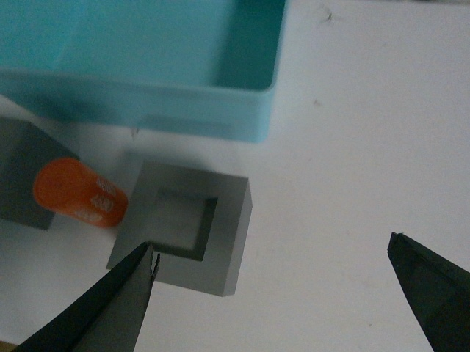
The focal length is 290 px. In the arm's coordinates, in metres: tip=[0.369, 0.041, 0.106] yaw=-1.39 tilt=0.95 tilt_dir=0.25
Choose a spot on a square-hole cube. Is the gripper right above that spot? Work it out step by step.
Square-hole cube: pixel (231, 234)
Where the gripper would land: (259, 286)
Offset right in the picture ≈ -0.020 m
Offset up in the picture ≈ 0.031 m
Picture right, in the arm's axes = (cos(yaw), sin(yaw)) = (cos(-1.39), sin(-1.39)) = (0.180, -0.984)
Picture up, in the arm's axes = (-sin(yaw), cos(yaw)) = (0.984, 0.180)
Move = offset right × picture right + offset up × picture up = -0.020 × (0.180, -0.984) + 0.031 × (0.984, 0.180) = (0.027, 0.025) m
Goal = tip + move = (0.369, 0.041) + (0.027, 0.025) = (0.396, 0.066) m
Distance to move = √(0.027² + 0.025²) = 0.037 m
Lined up (within 0.02 m)? 0.037 ≥ 0.02, so no
